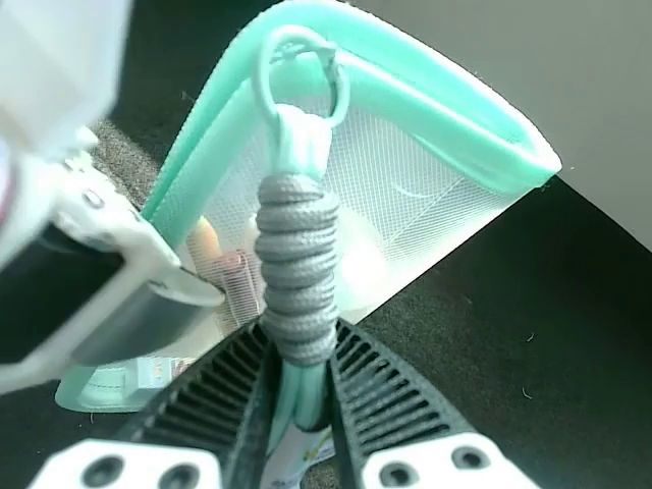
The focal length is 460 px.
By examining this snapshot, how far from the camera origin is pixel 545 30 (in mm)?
341

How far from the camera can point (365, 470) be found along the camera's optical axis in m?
0.08

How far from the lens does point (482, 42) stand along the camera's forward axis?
38.2cm

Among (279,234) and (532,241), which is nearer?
(279,234)

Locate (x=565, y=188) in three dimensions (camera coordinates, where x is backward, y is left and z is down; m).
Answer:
(-0.432, -0.227, -0.046)

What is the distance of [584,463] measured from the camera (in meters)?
0.31

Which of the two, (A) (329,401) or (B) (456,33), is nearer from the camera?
(A) (329,401)

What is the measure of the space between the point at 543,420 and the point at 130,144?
0.36m

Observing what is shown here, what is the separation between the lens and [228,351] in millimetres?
106

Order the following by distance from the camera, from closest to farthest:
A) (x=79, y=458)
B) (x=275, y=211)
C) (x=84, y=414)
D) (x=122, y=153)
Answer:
(x=79, y=458)
(x=275, y=211)
(x=84, y=414)
(x=122, y=153)

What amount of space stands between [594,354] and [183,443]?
14.12 inches

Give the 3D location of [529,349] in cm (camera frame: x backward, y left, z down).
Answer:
(-34.2, -15.3, 8.2)

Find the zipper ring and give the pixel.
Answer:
(303,63)

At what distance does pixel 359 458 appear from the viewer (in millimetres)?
80

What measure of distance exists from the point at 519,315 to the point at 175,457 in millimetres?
331

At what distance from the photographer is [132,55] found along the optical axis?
0.39 m

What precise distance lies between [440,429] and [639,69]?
0.34 m

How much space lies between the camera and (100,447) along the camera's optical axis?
0.07 metres
